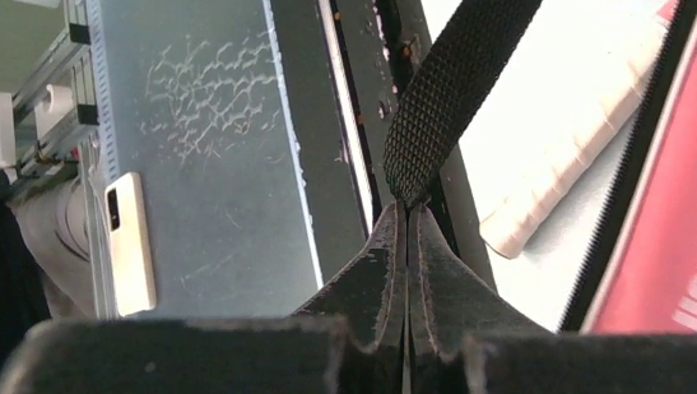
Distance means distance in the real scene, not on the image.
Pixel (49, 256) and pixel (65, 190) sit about 12.9 centimeters from each other.
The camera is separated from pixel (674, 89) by 19.0 centimeters.
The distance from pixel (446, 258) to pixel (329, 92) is 37.5 centimeters.
